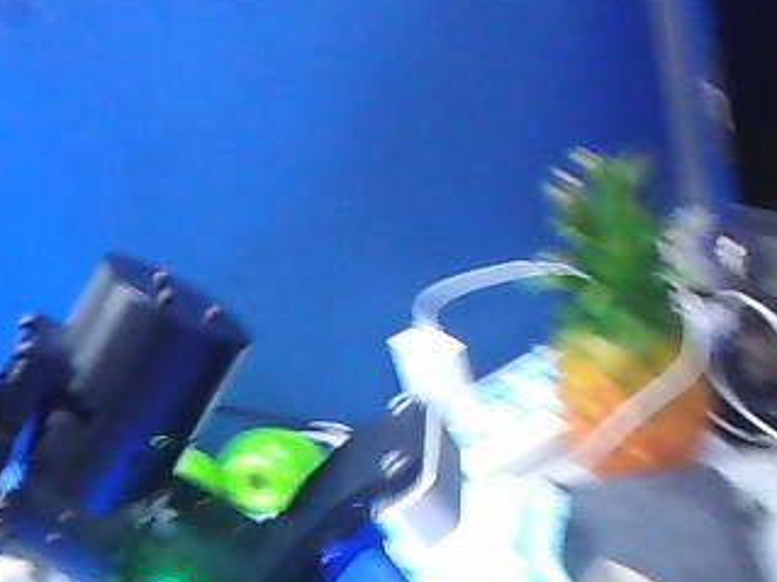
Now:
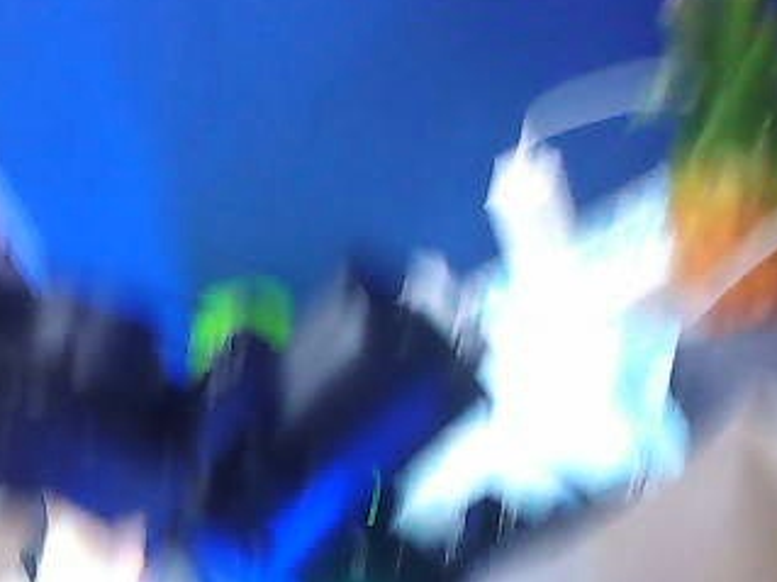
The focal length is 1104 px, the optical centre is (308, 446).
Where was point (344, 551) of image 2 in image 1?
moved
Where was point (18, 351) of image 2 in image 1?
moved
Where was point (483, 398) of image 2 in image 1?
moved
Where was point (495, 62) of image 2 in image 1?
[404, 242]
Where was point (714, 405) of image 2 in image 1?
[596, 557]
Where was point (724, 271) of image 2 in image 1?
[608, 431]
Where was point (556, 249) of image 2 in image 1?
[458, 408]
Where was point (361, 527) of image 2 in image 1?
moved
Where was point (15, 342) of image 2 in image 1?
moved
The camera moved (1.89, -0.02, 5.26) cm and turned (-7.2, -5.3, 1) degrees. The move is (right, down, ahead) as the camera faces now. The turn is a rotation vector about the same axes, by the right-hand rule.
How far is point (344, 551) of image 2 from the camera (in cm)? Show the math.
In image 1: it moved, so can't triangulate
Depth: about 33.4 cm
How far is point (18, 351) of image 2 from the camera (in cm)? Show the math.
In image 1: it moved, so can't triangulate
Depth: about 29.6 cm
